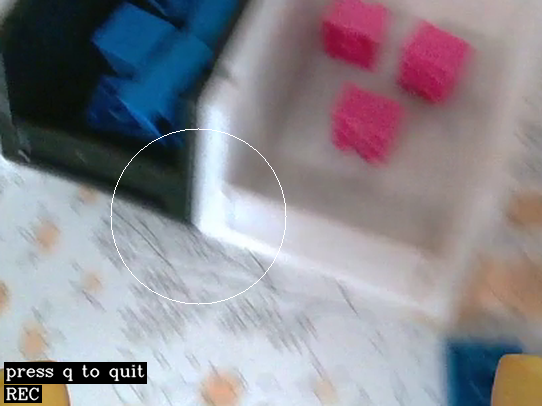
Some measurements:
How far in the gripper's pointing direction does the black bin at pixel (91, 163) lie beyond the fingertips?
Approximately 17.4cm.
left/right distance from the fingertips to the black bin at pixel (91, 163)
Left: 9.2cm.
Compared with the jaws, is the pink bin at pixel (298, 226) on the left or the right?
Right.
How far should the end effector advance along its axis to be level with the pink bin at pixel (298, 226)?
Approximately 13.0cm.
